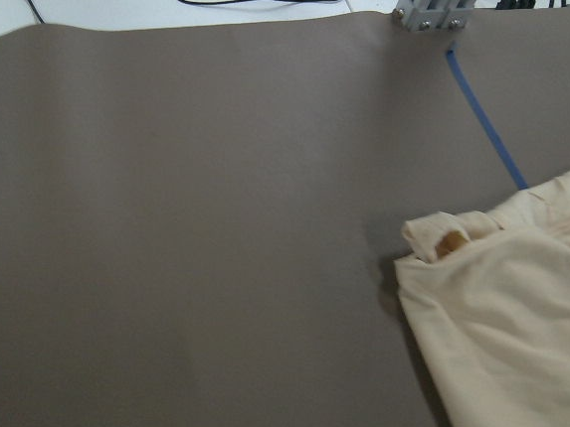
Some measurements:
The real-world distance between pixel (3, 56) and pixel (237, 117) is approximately 188 mm.
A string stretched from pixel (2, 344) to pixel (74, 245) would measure 67 mm.
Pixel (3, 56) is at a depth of 353 mm.
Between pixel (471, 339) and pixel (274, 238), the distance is 142 mm.
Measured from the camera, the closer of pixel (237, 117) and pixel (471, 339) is pixel (471, 339).
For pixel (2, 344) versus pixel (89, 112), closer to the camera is pixel (2, 344).
